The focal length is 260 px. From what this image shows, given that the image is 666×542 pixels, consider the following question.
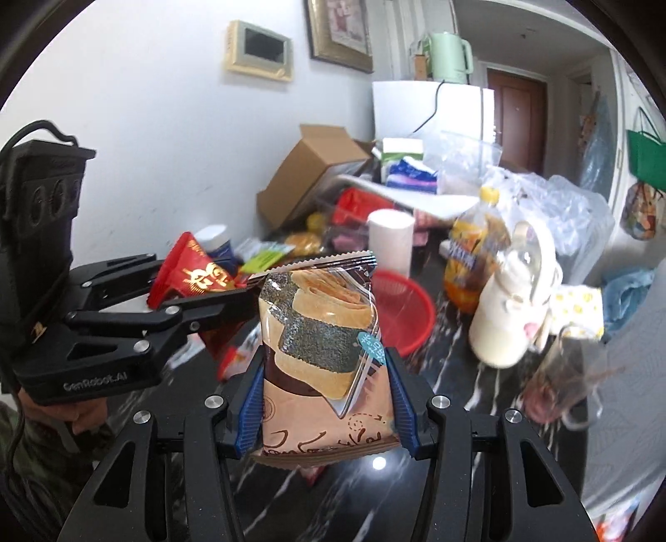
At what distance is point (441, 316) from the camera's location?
384mm

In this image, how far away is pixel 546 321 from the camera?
22.3 centimetres

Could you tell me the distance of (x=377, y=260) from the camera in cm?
41.5

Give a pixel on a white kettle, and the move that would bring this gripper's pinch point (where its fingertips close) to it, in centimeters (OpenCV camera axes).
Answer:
(512, 317), offset (20.8, 0.0, 10.5)

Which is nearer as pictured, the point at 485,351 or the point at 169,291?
the point at 169,291

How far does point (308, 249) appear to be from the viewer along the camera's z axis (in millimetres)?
556

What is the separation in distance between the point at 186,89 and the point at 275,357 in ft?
1.820

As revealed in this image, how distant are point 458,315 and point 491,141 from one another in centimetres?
82.9

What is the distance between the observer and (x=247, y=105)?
0.493m

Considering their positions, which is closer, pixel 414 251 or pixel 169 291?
pixel 169 291

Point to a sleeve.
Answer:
(42, 467)

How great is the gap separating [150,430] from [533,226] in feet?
1.076

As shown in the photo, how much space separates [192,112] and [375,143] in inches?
22.16

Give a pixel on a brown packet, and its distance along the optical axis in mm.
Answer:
[321, 346], 103 mm

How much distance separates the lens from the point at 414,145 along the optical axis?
2.193ft

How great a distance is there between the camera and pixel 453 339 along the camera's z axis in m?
0.344

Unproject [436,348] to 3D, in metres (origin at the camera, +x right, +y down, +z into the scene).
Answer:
(0.155, 0.091, 0.336)

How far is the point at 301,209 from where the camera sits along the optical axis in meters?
0.614

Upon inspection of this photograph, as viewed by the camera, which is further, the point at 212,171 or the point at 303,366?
the point at 212,171

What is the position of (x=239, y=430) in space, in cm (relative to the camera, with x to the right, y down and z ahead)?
(-2.7, 4.5, 6.7)
